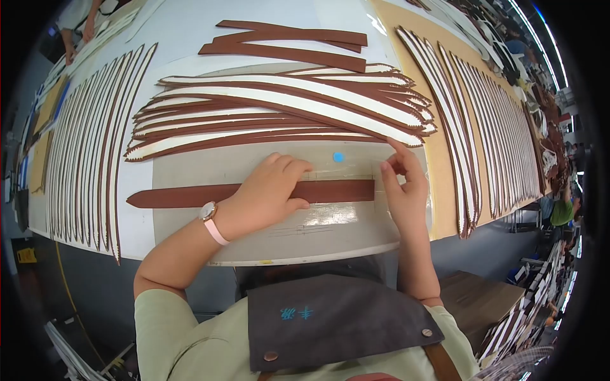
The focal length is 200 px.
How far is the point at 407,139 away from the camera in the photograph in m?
0.325

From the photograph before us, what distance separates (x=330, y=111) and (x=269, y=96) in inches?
3.94

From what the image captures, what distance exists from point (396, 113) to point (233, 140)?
285 mm

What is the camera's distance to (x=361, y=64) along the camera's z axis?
1.064 feet

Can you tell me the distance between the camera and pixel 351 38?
33.2 cm

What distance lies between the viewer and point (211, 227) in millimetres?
225

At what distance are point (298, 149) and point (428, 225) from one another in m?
0.303

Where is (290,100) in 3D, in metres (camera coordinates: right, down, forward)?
(-0.015, -0.147, 0.278)

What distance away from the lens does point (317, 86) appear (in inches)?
11.05

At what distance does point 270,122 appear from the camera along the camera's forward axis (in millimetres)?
295

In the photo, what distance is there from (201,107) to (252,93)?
87mm

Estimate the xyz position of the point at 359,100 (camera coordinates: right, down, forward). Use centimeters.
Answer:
(10.0, -15.7, 28.7)

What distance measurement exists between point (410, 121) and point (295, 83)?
8.60 inches

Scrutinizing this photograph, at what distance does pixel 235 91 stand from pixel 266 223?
0.696 feet

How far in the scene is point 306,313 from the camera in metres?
0.202

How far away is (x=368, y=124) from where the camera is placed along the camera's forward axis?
1.001 feet

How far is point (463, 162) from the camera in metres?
0.343

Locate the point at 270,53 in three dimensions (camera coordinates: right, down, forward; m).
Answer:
(-0.060, -0.287, 0.318)
